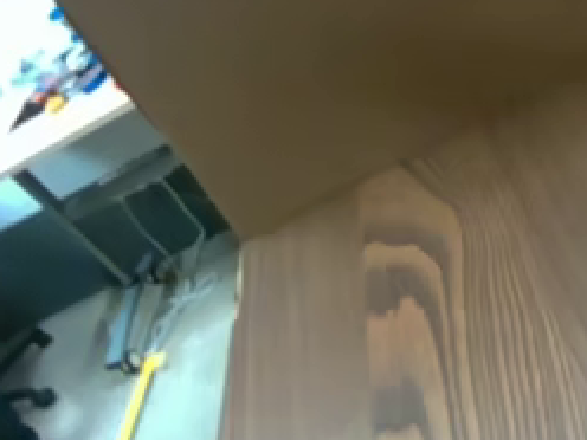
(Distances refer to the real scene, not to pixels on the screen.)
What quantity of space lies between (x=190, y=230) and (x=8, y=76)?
2.336ft

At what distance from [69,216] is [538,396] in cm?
230.4

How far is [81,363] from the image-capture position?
2.703m

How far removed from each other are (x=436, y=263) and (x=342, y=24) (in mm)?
246

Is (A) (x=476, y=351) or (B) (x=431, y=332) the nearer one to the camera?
(A) (x=476, y=351)

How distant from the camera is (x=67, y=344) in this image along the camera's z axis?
112.72 inches

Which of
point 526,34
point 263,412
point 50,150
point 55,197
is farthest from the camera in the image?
point 55,197

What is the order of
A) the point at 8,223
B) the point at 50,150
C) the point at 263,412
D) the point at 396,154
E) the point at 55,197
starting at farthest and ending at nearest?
the point at 8,223 → the point at 55,197 → the point at 50,150 → the point at 396,154 → the point at 263,412

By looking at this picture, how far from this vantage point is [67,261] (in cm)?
293.4

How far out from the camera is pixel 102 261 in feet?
9.318

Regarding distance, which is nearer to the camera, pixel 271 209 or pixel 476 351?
pixel 476 351

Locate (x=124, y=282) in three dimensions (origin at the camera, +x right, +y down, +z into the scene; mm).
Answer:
(-558, 215, 2826)

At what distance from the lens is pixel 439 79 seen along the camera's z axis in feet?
2.467

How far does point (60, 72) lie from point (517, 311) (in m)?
2.011

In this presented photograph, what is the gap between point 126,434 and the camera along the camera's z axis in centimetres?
223.6

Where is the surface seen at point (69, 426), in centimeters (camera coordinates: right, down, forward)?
(-63.7, 61.1, 245.9)

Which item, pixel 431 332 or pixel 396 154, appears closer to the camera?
pixel 431 332

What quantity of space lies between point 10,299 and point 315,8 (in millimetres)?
2585

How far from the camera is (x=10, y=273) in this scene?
2.979m

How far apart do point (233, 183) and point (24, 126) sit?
1.592 metres

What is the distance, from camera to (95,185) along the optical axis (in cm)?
257.4

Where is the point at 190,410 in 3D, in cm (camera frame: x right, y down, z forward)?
(-25.8, 50.7, 215.3)

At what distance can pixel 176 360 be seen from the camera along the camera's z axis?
2372 mm
